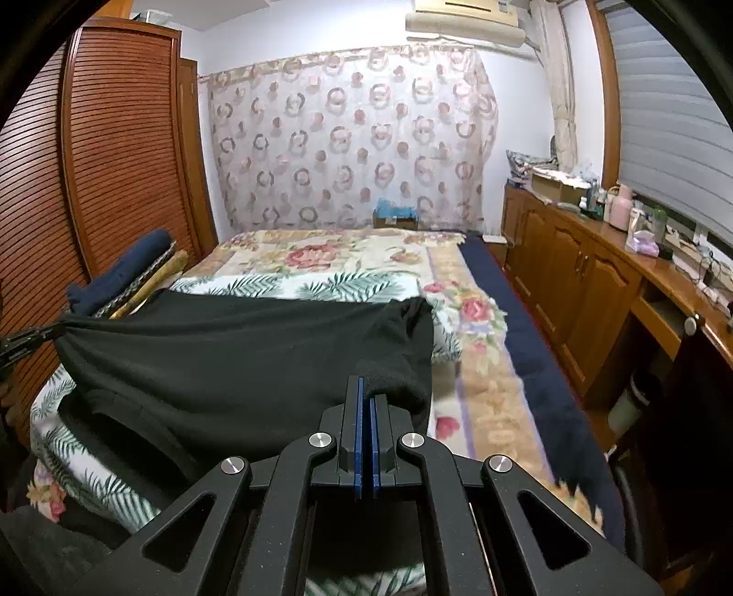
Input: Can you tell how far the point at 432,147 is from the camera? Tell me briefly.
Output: From the viewpoint of this photo, the point at 432,147 is 71.4in away.
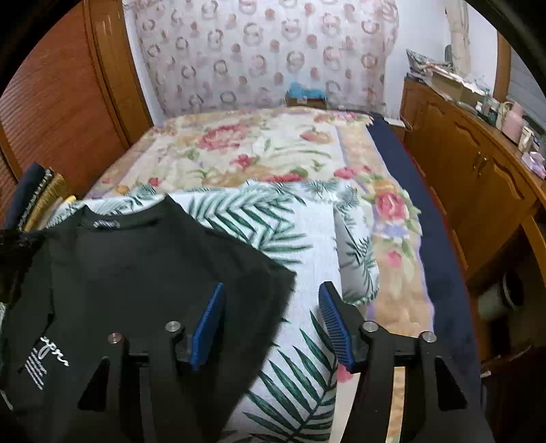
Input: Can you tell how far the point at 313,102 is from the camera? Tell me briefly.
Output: From the viewpoint of this photo, the point at 313,102 is 53.2in away.
